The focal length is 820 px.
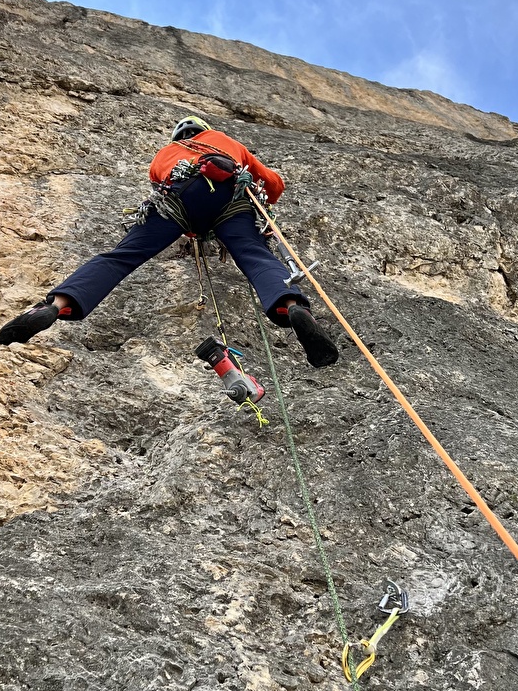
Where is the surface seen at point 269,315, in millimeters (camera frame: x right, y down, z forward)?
(54, -163, 4380)

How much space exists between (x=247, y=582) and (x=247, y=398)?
100 cm

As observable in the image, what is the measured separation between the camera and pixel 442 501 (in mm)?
4083

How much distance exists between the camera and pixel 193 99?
29.4 ft

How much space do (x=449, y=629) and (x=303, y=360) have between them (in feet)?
6.87

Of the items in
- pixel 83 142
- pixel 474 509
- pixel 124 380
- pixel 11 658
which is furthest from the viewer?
pixel 83 142

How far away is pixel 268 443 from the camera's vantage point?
14.4 feet

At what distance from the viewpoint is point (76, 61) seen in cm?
819

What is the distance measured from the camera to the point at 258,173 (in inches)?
208

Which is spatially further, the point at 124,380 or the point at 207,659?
the point at 124,380

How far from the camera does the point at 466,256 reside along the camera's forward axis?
651cm

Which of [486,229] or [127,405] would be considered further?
[486,229]

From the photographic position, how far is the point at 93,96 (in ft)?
25.3

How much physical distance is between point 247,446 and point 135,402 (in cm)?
74

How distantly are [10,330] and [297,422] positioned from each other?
1651 mm

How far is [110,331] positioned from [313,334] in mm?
1634

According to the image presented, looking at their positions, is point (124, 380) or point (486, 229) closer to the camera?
point (124, 380)

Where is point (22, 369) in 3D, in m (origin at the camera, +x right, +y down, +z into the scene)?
(-1.33, 0.13, 4.61)

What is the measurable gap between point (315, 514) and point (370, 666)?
82 centimetres

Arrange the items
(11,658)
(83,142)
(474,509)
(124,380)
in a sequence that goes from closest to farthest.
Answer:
1. (11,658)
2. (474,509)
3. (124,380)
4. (83,142)

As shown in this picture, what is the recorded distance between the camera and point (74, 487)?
4.04 m

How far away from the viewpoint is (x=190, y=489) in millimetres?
4021

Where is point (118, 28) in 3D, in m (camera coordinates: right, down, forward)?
(-1.78, -4.01, 10.19)
